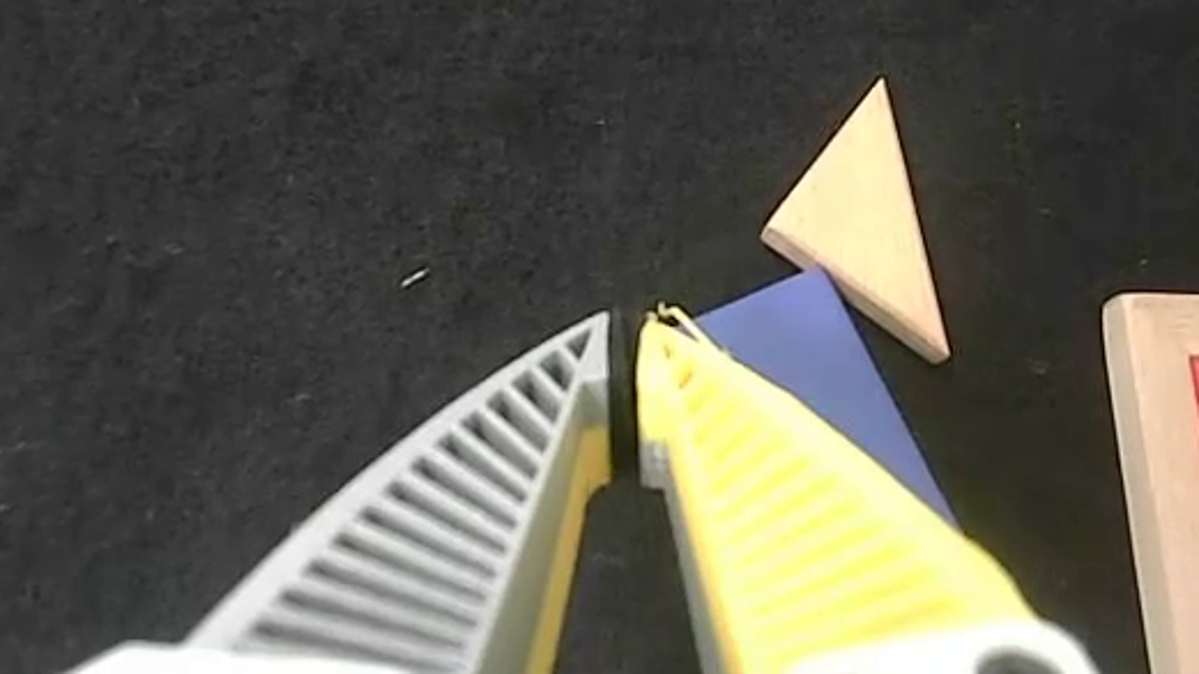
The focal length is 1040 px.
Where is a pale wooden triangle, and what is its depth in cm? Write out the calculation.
Pixel: (866, 221)
Edge pixels: (777, 252), (918, 218)
Apparent size = sqrt((918 - 777)**2 + (252 - 218)**2) = 145 px
Real size ~ 2.4 cm
Distance from the camera = focal length * real size / apparent size = 1040 * 2.4 / 145 = 17.2 cm
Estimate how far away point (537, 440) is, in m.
0.111
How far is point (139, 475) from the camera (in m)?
0.153
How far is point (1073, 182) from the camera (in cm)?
18.3
